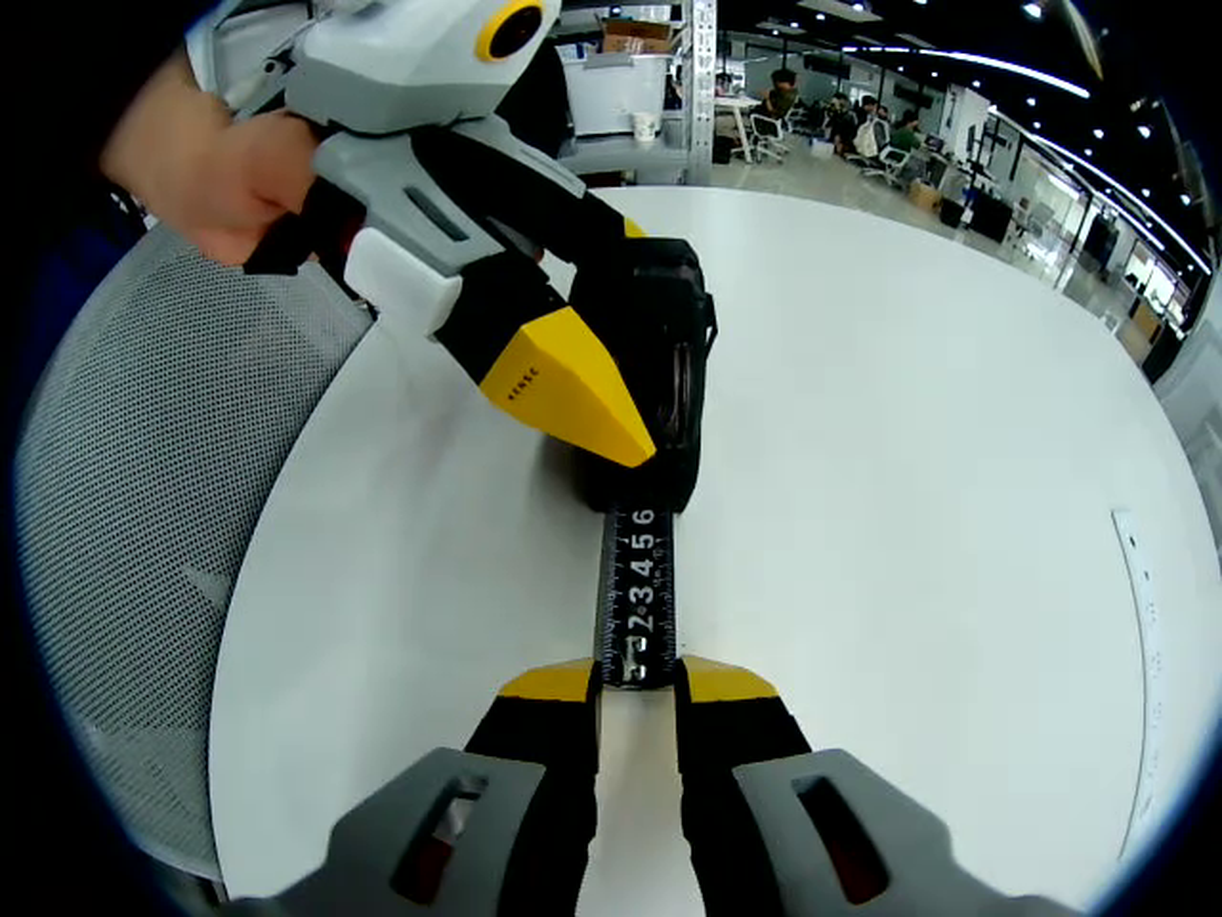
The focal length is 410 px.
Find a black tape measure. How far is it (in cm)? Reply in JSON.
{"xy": [638, 644], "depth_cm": 11.5}
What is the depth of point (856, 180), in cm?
307.1
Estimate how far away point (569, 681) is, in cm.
8.8
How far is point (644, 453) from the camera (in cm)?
11.1
